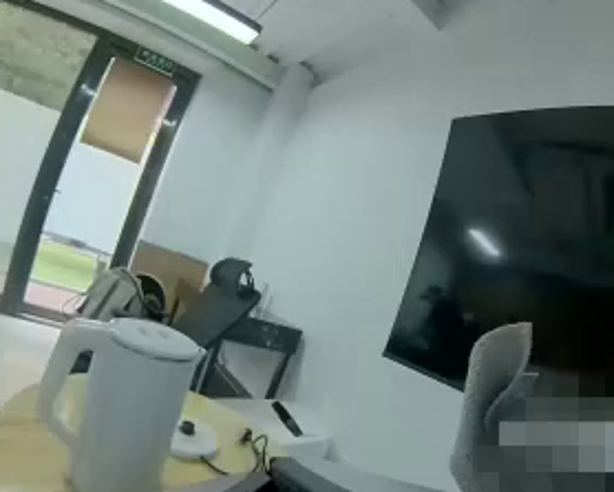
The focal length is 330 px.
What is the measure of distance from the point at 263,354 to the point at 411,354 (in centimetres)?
125.0

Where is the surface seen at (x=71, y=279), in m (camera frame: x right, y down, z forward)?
(-1.956, 0.237, 2.365)

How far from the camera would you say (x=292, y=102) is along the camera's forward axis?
2.670 meters

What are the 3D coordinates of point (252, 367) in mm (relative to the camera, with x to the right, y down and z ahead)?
(-317, 732, 1898)

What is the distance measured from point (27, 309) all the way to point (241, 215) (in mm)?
1979

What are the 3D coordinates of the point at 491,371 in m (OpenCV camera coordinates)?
(0.104, 0.066, 0.168)

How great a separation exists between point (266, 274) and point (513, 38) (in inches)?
74.85

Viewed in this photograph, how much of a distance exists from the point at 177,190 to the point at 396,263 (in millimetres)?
1859

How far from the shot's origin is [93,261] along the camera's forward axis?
2455 millimetres

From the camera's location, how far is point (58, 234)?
2.283 metres

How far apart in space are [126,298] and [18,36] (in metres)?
2.645

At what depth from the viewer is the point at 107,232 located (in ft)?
8.193

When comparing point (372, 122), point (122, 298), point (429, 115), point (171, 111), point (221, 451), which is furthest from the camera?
point (171, 111)

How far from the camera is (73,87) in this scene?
87.65 inches

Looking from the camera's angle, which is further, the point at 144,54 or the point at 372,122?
the point at 144,54

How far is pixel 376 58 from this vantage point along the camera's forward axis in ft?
7.031

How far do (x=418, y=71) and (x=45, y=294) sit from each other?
10.304ft

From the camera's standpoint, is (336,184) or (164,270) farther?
(164,270)

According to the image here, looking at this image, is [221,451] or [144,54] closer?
[221,451]

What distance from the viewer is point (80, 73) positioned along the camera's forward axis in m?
2.241

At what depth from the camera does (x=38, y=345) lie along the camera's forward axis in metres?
1.867

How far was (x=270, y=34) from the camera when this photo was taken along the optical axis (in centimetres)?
242.4

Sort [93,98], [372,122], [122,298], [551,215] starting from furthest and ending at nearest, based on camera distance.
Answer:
[93,98], [372,122], [122,298], [551,215]
